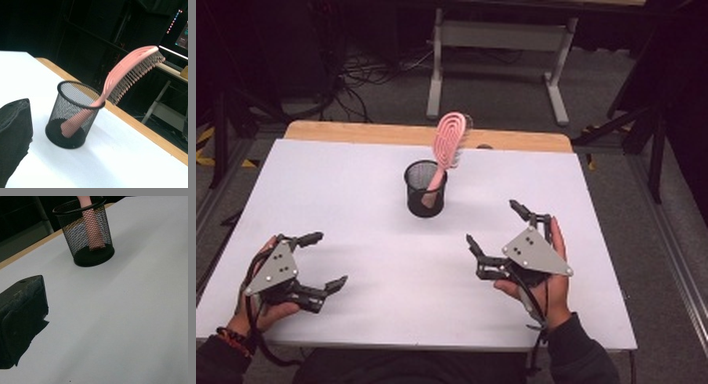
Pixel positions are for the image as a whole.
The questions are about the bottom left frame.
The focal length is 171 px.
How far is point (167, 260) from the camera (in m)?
0.279
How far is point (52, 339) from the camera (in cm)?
20.1
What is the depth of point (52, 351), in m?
0.188
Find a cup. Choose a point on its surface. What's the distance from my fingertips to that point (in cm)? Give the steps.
Where the fingertips would meet: pixel (128, 293), depth: about 11.2 cm
Cup: pixel (85, 233), depth: about 28.0 cm
Forward = object depth - fingertip depth = 28.0 - 11.2 = 16.8 cm
Right of the fingertips: about -5.6 cm
Down from the fingertips: about -9.4 cm
Straight-line distance = sqrt(forward^2 + right^2 + down^2) = sqrt(16.8^2 + (-5.6)^2 + (-9.4)^2) = 20.0 cm
